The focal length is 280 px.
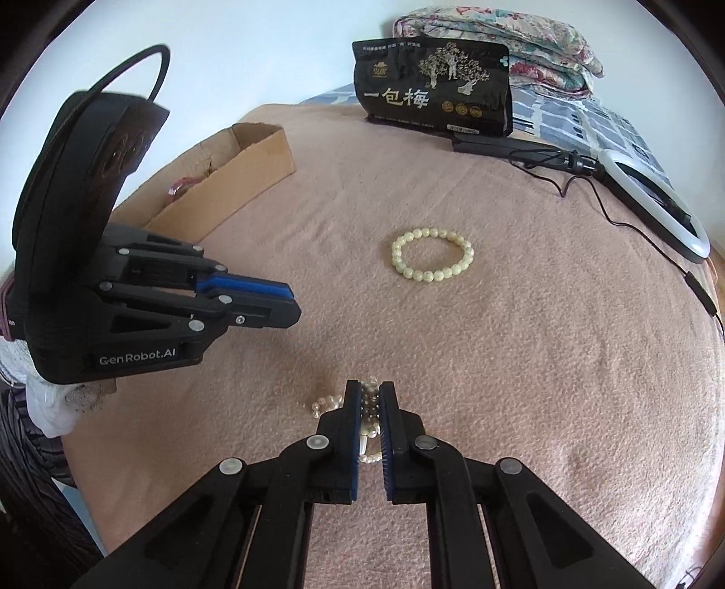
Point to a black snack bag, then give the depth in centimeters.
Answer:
(435, 89), 27.3 centimeters

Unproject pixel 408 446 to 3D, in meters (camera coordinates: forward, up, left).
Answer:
(0.075, -0.039, -0.013)

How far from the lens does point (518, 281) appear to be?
0.609ft

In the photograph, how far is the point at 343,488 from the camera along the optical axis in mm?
61

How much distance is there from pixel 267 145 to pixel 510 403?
1.087ft

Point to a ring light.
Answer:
(653, 204)

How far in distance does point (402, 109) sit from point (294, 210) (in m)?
0.239

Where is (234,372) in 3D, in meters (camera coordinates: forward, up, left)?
(0.177, -0.040, 0.091)

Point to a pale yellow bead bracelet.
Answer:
[433,255]

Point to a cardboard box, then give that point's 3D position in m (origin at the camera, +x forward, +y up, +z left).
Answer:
[227, 181], at (0.249, 0.143, 0.148)

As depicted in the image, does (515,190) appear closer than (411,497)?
No

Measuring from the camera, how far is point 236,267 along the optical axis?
23.2cm

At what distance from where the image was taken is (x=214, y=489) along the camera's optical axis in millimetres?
51

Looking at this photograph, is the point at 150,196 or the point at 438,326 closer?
the point at 438,326

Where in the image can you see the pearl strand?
(369, 399)

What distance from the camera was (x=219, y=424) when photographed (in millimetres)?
157

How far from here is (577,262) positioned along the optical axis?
0.189m

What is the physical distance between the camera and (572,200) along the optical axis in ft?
0.766

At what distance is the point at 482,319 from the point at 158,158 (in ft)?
2.132

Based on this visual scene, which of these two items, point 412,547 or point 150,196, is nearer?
point 412,547

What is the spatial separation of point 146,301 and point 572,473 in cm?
23.8

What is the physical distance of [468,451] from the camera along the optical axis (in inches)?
5.23
